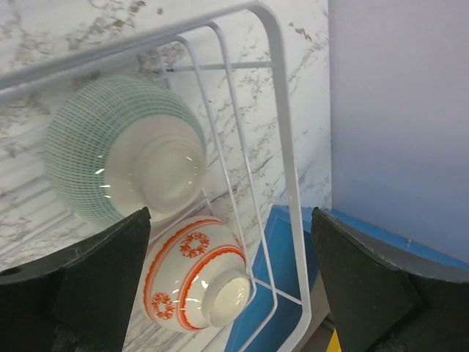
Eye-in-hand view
(1) Left or right of the gripper: the orange-and-white patterned bowl at (194,289)? Tell me briefly.
Solution: Pretty sure it's left.
